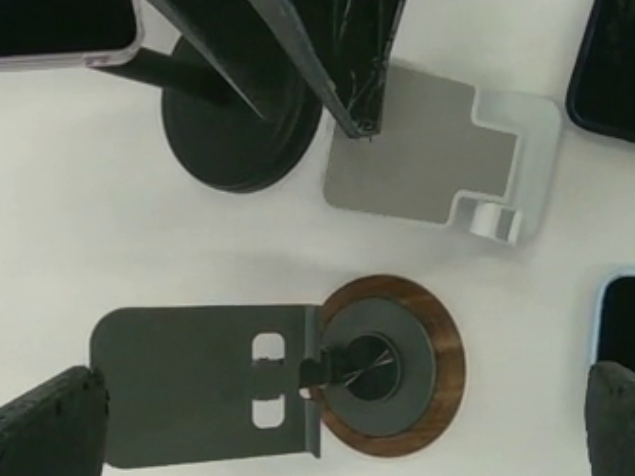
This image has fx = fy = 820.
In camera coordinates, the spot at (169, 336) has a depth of 35 cm.
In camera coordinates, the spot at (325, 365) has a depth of 38 cm.
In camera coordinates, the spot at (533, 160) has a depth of 37 cm.
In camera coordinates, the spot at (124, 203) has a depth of 54 cm.
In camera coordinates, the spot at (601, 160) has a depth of 36 cm.
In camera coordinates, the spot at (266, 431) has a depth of 37 cm.
